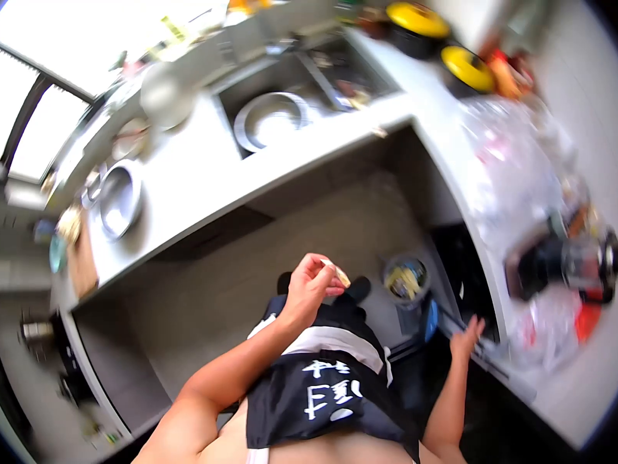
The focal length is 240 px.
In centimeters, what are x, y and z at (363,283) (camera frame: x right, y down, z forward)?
(30.7, 28.8, 130.3)

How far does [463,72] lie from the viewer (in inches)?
19.96

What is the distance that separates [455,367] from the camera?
1.405 feet

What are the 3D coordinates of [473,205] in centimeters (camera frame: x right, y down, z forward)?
(51.3, -7.5, 61.0)

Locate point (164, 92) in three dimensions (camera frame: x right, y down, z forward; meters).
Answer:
(-0.580, -0.565, 0.711)

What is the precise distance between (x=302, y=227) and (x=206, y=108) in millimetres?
842

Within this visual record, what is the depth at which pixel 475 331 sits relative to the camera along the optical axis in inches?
19.12

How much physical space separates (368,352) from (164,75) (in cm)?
115.2

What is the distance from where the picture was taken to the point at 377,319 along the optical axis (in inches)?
49.56

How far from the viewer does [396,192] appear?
1.20 metres

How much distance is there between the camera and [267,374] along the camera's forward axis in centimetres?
35.8

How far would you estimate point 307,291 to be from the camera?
14.73 inches

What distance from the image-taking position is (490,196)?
565 mm

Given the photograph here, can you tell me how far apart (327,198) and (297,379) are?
108.1cm

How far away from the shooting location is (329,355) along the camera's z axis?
16.18 inches

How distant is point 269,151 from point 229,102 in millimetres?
342

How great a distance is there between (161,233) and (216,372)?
62.1 cm
